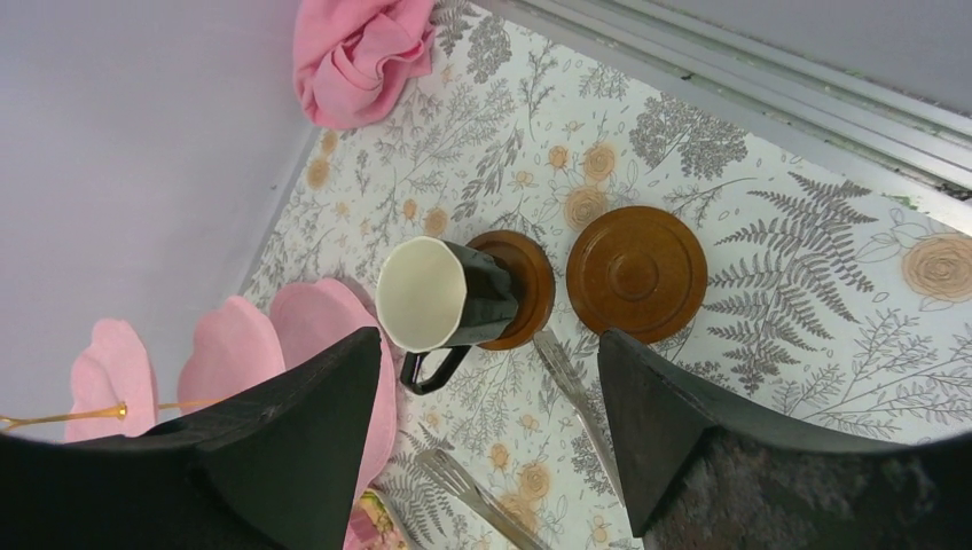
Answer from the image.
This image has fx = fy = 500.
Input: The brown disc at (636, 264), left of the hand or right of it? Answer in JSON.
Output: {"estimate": "right"}
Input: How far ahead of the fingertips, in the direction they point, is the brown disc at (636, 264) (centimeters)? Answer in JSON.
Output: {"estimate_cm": 17.8}
